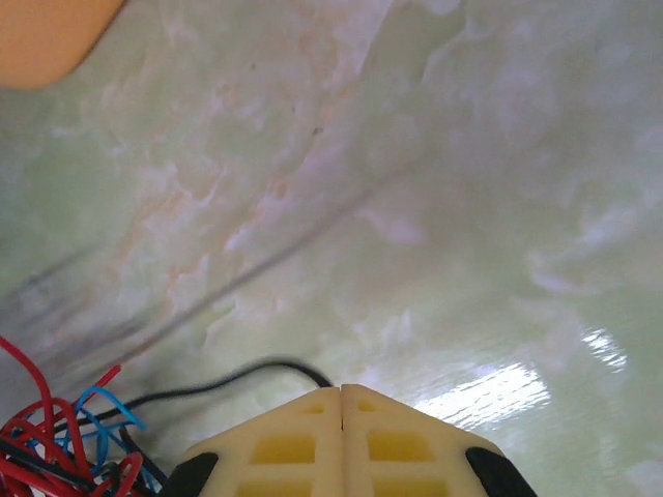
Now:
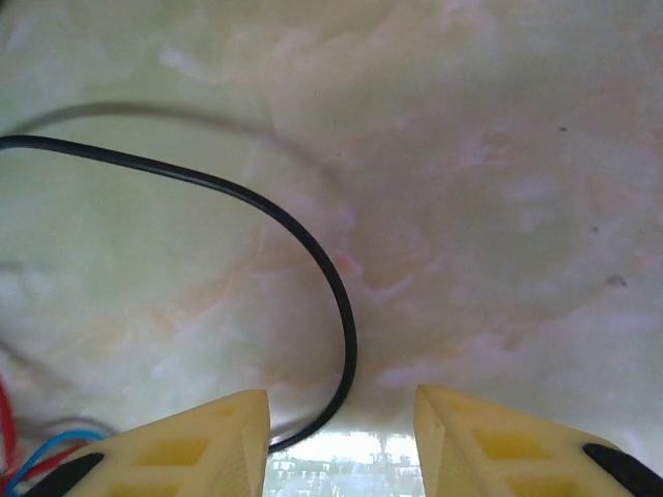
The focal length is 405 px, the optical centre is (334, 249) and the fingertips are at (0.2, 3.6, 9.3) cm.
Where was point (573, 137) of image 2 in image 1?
[260, 67]
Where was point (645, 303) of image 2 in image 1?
[338, 135]
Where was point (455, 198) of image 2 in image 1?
[218, 130]
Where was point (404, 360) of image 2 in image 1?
[233, 231]
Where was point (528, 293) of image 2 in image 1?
[277, 161]
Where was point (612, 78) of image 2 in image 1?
[264, 26]
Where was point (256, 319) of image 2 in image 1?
[154, 246]
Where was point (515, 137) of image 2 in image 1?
[232, 83]
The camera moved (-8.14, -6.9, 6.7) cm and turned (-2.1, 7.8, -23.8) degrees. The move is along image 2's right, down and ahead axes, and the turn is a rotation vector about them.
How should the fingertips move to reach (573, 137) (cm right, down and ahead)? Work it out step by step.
Match in image 1: (260, 67)
Lens distortion: small
Corrected for the turn = (260, 67) rotated by (2.1, -7.8, 23.8) degrees = (288, 18)
Shift in x = 288 - 573 = -285 px
Pixels from centre = 288 - 334 = -46 px
Depth = (focal length * move right - pixels from centre * move ahead) / shift = (405 * (-8.14) - (-46) * 6.7) / (-285) = (-3296.7 - (-308.2)) / (-285) = -2988.5 / (-285) = 10.5 cm
Right of the camera = (x - centre x) * depth / focal length = (573 - 334) * 10.5 / 405 = 6.2 cm
Down from the camera = (y - centre y) * depth / focal length = (137 - 249) * 10.5 / 405 = -2.9 cm
From the fingertips = (right, down, depth) - fingertips = (6.2, -2.9, 10.5) - (0.2, 3.6, 9.3) = (6.0, -6.5, 1.2) cm
Would closing now pinch that exact spot? no
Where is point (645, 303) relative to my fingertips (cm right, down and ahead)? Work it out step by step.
Match in image 1: (338, 135)
Lens distortion: small
Corrected for the turn = (338, 135) rotated by (2.1, -7.8, 23.8) degrees = (333, 119)
Shift in x = 333 - 645 = -312 px
Pixels from centre = 333 - 334 = -1 px
Depth = (focal length * move right - pixels from centre * move ahead) / shift = (405 * (-8.14) - (-1) * 6.7) / (-312) = (-3296.7 - (-6.7)) / (-312) = -3290 / (-312) = 10.5 cm
Right of the camera = (x - centre x) * depth / focal length = (645 - 334) * 10.5 / 405 = 8.1 cm
Down from the camera = (y - centre y) * depth / focal length = (303 - 249) * 10.5 / 405 = 1.4 cm
From the fingertips = (right, down, depth) - fingertips = (8.1, 1.4, 10.5) - (0.2, 3.6, 9.3) = (7.9, -2.2, 1.2) cm
Would closing now pinch that exact spot? no
